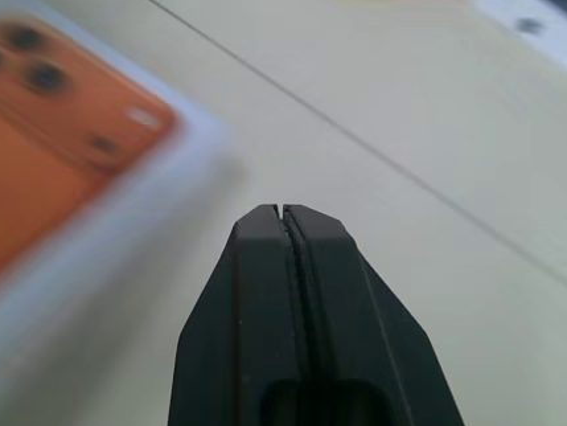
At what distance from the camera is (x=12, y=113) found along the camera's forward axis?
0.16 metres

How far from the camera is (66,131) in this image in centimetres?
16.2

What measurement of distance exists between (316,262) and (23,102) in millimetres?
134

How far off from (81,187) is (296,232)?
0.308 ft

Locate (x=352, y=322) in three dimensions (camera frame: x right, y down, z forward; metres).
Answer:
(0.008, 0.013, 0.066)

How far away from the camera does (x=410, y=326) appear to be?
0.07 m

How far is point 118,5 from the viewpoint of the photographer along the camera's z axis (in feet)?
0.82

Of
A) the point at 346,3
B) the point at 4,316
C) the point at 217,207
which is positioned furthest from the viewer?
the point at 346,3

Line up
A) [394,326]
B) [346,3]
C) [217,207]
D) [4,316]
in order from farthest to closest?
[346,3] > [217,207] > [4,316] > [394,326]

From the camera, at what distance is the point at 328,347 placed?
62mm

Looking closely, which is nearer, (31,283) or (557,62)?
(31,283)

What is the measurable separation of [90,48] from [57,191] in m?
0.07

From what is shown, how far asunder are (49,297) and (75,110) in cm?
6.5

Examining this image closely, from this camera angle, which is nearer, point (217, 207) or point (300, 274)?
point (300, 274)

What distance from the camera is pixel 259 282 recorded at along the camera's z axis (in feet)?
0.23

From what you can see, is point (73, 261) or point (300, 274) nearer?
point (300, 274)

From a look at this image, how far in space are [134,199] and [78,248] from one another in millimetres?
27

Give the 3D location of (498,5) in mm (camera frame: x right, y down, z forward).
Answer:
(154, -148, 379)

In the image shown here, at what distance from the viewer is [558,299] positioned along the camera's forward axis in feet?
0.76

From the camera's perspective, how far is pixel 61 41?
18.4 cm

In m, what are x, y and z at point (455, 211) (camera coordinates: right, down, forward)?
(0.077, -0.001, 0.242)

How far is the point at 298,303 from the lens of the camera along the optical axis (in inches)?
2.79
